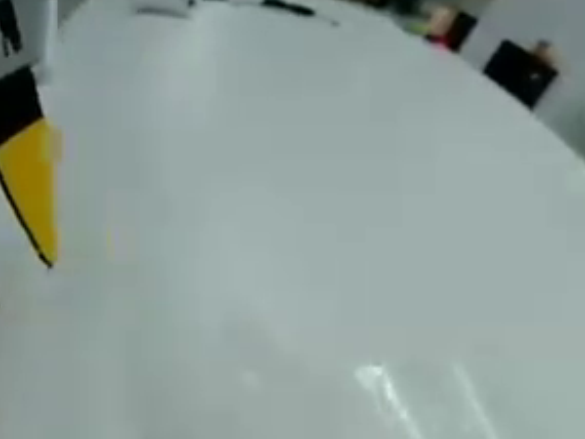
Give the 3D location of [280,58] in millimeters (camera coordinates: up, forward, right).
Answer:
(252, 647, -31)

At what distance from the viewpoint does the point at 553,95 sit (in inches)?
85.79

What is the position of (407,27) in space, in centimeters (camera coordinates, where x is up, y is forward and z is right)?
(73.7, 147.4, 36.2)

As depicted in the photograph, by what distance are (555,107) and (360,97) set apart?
2.161m

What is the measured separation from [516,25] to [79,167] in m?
2.730

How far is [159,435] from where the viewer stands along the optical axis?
17.3 centimetres

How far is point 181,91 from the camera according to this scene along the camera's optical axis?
0.458 metres

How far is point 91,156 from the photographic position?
32.5cm

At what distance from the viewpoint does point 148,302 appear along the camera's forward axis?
0.231 m

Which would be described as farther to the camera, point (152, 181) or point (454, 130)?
point (454, 130)

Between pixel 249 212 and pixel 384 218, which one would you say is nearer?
pixel 249 212

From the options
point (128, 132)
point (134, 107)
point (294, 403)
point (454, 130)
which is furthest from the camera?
point (454, 130)

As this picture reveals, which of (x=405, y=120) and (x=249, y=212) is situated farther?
(x=405, y=120)

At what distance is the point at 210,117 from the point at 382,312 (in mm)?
264

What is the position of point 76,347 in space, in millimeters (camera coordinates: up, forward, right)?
(-54, 197, -113)

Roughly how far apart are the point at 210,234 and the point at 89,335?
108 mm

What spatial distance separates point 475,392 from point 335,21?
1.063 metres

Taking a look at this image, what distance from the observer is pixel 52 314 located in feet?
0.682

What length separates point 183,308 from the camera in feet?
0.767

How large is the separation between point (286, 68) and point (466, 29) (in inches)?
100.49

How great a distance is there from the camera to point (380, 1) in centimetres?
481.1

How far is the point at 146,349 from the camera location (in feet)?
0.680

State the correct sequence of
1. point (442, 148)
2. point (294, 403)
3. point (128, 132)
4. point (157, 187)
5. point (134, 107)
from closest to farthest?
1. point (294, 403)
2. point (157, 187)
3. point (128, 132)
4. point (134, 107)
5. point (442, 148)
